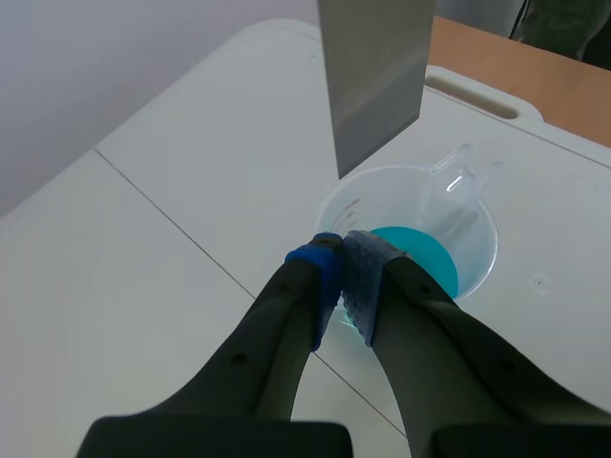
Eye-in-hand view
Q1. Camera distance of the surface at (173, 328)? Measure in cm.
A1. 29.0

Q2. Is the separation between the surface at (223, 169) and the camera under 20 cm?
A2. No.

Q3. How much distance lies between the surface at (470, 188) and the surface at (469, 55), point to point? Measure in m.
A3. 0.603

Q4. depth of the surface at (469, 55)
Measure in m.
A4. 0.698

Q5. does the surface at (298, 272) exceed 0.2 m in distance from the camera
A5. No.

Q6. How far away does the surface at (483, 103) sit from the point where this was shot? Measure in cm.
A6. 35.2

